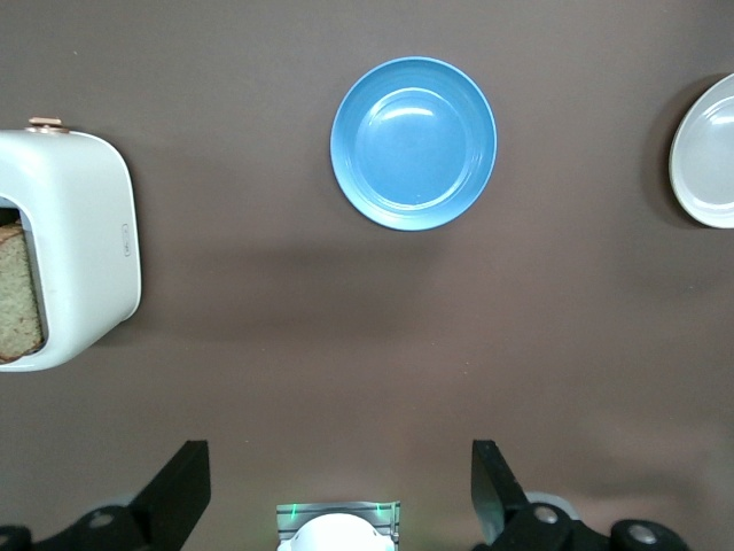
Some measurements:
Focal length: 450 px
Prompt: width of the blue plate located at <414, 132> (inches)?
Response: 7.8

